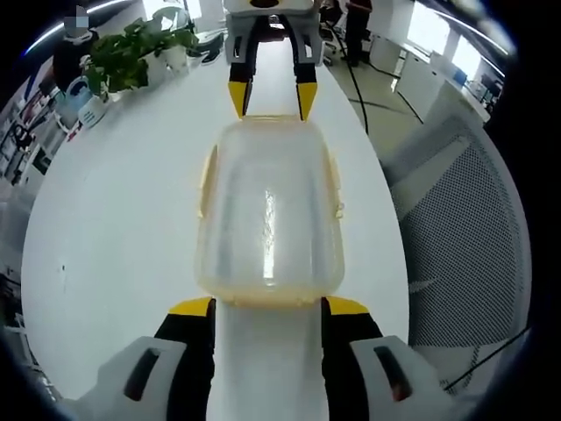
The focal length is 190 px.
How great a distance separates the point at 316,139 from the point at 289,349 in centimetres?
28.1

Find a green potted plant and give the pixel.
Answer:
[131,54]

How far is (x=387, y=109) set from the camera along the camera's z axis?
154.2cm

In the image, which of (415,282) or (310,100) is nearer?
(310,100)

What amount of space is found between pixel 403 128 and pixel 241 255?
2.010 metres

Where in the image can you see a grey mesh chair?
(465, 228)

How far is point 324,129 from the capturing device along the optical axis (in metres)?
0.279

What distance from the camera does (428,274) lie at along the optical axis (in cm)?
17.7

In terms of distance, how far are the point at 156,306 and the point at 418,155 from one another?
1.286ft

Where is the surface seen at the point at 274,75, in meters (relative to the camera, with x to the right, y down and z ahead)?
(-0.005, -0.341, 0.372)

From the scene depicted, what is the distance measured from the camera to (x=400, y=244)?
0.644ft

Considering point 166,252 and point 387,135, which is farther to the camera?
point 387,135

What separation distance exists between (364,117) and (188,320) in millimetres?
1855

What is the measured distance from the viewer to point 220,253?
0.194 metres

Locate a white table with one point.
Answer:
(114, 228)

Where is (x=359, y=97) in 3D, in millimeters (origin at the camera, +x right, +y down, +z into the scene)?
(891, -1232, 1572)

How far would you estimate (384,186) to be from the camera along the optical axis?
0.762 ft

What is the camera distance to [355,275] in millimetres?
183

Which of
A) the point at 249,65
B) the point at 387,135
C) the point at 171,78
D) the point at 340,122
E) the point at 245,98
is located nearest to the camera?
the point at 249,65

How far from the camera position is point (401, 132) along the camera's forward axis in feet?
4.544
